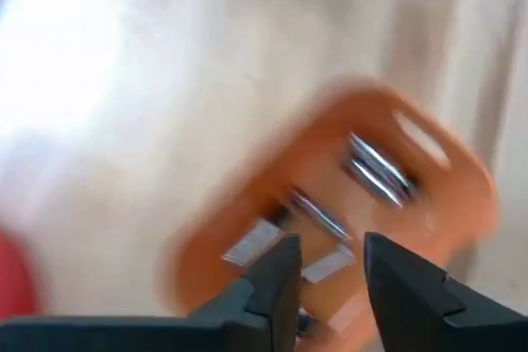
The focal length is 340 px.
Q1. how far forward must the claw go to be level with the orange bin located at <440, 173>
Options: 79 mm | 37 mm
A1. 79 mm

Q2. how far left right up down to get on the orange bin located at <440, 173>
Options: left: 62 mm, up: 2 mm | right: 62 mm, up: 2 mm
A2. right: 62 mm, up: 2 mm

